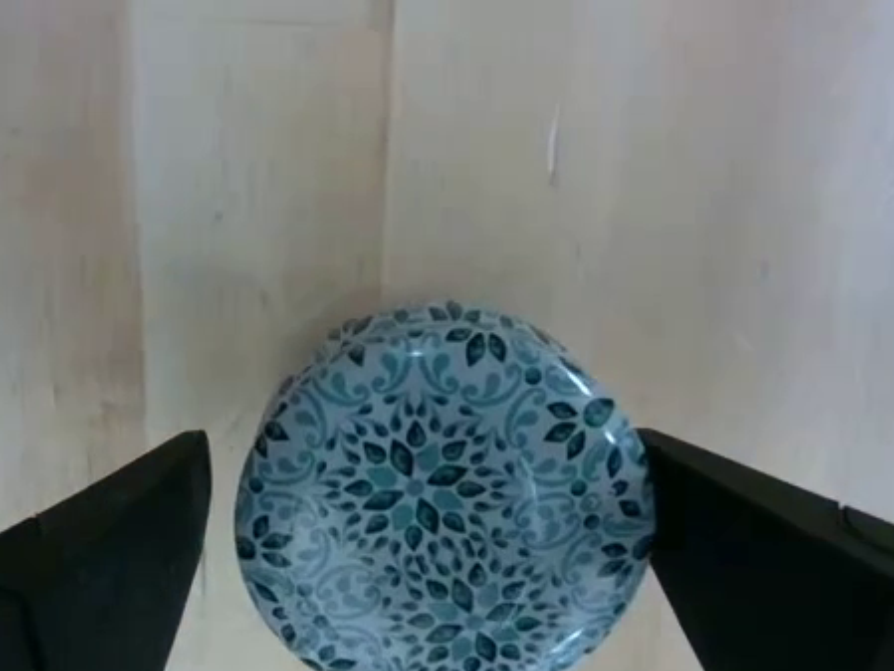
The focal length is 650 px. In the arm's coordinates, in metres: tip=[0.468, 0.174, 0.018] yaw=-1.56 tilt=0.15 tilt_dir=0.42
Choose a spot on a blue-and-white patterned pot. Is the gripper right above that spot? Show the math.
Blue-and-white patterned pot: at (447, 490)
Where the gripper would land: (435, 468)
Gap right in the picture ≈ 0.001 m
Gap up in the picture ≈ 0.005 m, after correcting for the viewing angle (in raw pixels, the point is below the landing spot)
Picture right, in the arm's axes = (cos(yaw), sin(yaw)) = (cos(-1.56), sin(-1.56)) = (0.011, -1.000)
Picture up, in the arm's axes = (-sin(yaw), cos(yaw)) = (1.000, 0.011)
Move = gap right * picture right + gap up * picture up = 0.001 * (0.011, -1.000) + 0.005 * (1.000, 0.011) = (0.005, -0.001) m
Goal = tip + move = (0.468, 0.174) + (0.005, -0.001) = (0.473, 0.173) m
Length of the move = sqrt(0.005^2 + (-0.001)^2) = 0.005 m
Lined up (within 0.02 m)? 0.005 < 0.02, so yes
